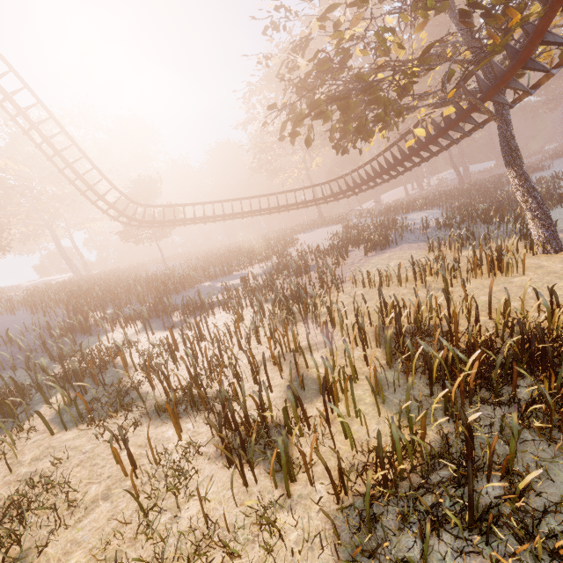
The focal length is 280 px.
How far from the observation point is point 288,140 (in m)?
39.3

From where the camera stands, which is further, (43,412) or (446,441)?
(43,412)

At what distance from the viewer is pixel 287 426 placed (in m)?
5.57

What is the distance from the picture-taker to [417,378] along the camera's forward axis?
6.44 metres

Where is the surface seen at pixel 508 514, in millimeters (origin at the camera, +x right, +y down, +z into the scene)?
(2901, 2969, 3592)

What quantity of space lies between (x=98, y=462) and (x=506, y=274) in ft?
45.8

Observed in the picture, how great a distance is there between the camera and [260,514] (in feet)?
14.3

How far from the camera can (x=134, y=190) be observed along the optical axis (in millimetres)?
34344

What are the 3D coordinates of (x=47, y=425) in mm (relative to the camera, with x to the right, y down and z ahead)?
(-6028, 3698, 7238)

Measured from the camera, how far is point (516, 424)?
3980mm

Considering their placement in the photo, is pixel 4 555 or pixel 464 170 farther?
pixel 464 170

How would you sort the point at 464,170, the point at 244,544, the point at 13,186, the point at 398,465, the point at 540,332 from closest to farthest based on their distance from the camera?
1. the point at 244,544
2. the point at 398,465
3. the point at 540,332
4. the point at 13,186
5. the point at 464,170

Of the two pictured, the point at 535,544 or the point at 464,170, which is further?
the point at 464,170

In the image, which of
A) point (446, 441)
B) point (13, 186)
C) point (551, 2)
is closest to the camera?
point (446, 441)

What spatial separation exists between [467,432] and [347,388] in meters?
2.46

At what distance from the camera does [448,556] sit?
3.18m

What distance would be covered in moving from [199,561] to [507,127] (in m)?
16.4

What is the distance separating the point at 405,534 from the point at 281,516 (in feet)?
5.69

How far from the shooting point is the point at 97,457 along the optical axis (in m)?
6.30

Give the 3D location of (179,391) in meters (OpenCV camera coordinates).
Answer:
(-2.98, 3.18, 8.17)

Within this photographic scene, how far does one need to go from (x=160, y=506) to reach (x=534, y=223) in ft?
52.5

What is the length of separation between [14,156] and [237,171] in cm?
5034

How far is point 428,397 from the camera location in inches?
222
